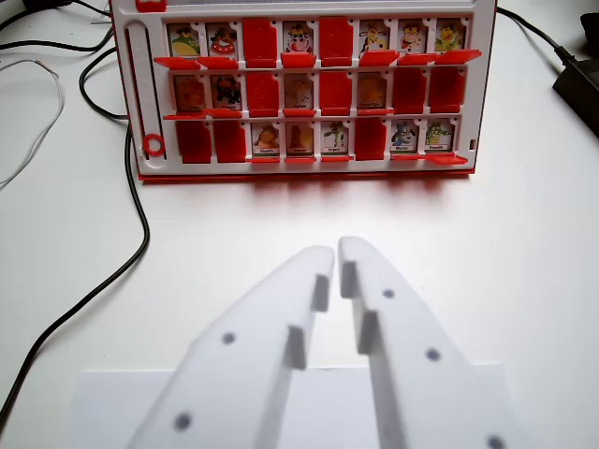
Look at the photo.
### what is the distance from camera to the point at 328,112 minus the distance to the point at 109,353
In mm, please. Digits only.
51

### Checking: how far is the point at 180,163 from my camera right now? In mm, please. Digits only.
299

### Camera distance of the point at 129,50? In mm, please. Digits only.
270

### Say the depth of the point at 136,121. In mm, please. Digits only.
287

